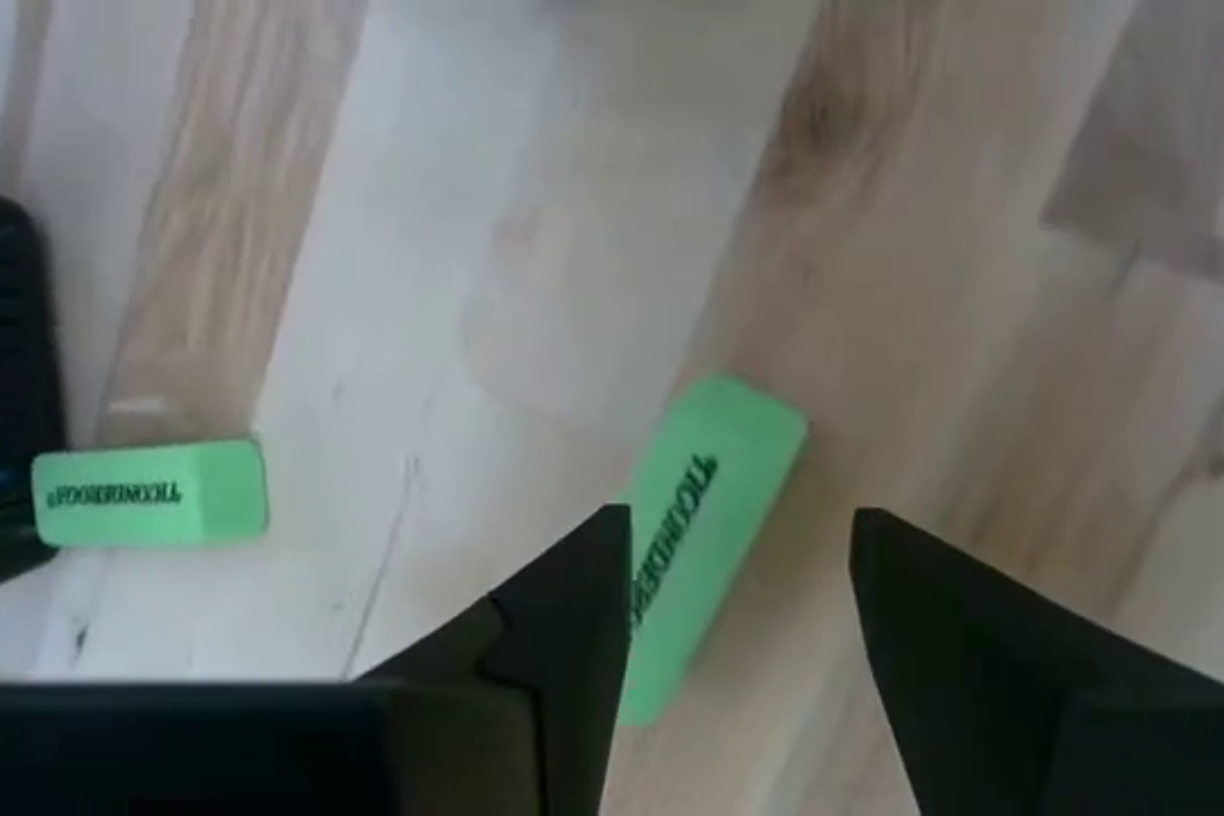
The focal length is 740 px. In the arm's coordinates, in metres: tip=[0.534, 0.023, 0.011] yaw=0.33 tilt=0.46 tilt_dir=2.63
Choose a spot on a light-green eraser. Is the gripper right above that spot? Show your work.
Light-green eraser: at (177, 495)
Going straight down, the gripper lands at: (755, 526)
Error right in the image ≈ -0.122 m
Error up in the image ≈ -0.002 m
Image right, in the arm's axes = (cos(yaw), sin(yaw)) = (cos(0.33), sin(0.33)) = (0.946, 0.324)
Image up, in the arm's axes = (-sin(yaw), cos(yaw)) = (-0.324, 0.946)
Move = error right × image right + error up × image up = -0.122 × (0.946, 0.324) + (-0.002) × (-0.324, 0.946) = (-0.115, -0.041) m
Goal = tip + move = (0.534, 0.023) + (-0.115, -0.041) = (0.419, -0.018) m
Length of the move = √((-0.115)² + (-0.041)²) = 0.122 m
Lined up (within 0.02 m)? 0.122 ≥ 0.02, so no
